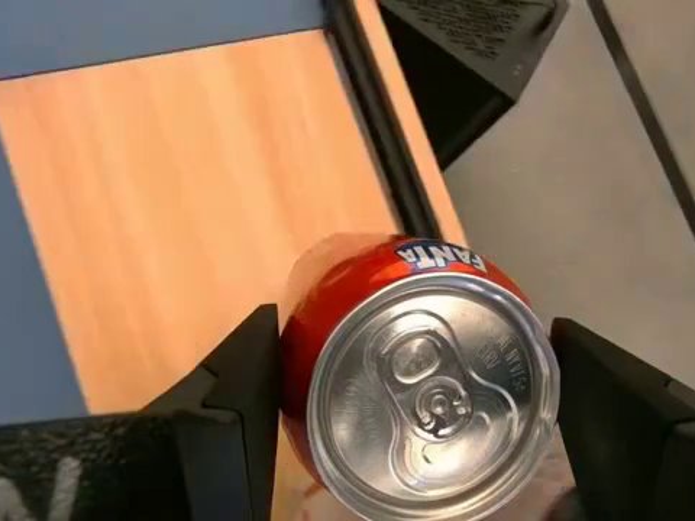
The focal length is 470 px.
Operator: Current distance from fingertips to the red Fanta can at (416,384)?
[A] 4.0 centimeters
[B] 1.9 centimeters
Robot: [B]
